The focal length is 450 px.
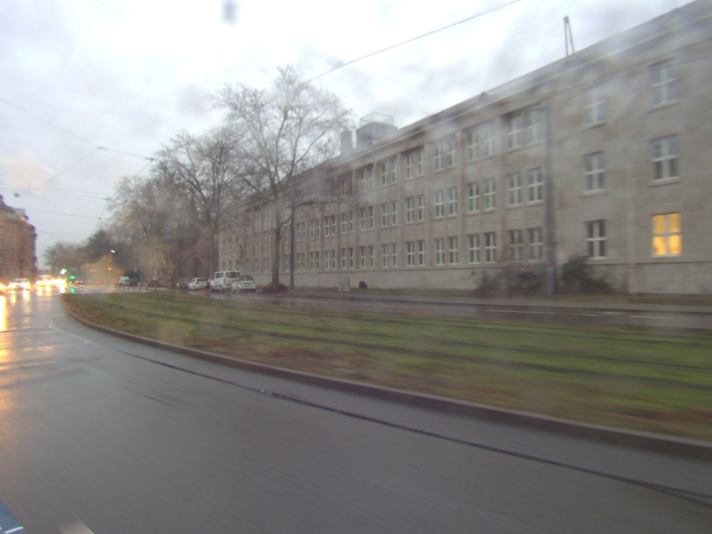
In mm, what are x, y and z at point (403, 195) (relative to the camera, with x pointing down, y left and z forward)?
(-5752, -3884, 37561)

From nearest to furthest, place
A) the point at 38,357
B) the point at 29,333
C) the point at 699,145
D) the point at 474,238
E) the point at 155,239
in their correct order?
the point at 38,357
the point at 29,333
the point at 699,145
the point at 474,238
the point at 155,239

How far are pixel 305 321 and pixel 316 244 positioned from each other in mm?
36780

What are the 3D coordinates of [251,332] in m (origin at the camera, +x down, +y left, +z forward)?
(1.46, 2.42, 10.37)

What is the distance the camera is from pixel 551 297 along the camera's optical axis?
21.1m

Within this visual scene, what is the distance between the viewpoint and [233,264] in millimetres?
71271

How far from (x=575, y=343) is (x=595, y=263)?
17717 mm

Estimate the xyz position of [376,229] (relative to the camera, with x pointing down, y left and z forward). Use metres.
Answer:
(-3.20, -1.81, 40.17)

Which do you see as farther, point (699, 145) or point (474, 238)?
point (474, 238)

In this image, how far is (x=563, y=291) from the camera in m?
22.4

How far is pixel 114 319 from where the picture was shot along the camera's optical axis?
14.4m

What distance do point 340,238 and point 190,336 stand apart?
36.0 meters

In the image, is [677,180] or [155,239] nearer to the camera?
[677,180]

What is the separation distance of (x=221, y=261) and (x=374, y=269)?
4322cm

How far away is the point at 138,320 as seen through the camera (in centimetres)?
1377

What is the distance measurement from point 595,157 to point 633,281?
21.8ft

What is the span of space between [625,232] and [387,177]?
793 inches

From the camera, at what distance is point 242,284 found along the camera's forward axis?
39701mm

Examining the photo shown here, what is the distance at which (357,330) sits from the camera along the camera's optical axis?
35.5 feet

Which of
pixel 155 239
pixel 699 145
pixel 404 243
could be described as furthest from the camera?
pixel 155 239

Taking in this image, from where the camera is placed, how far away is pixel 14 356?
27.6ft

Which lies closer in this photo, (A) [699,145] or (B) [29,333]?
(B) [29,333]

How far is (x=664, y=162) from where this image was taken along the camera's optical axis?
71.9 feet
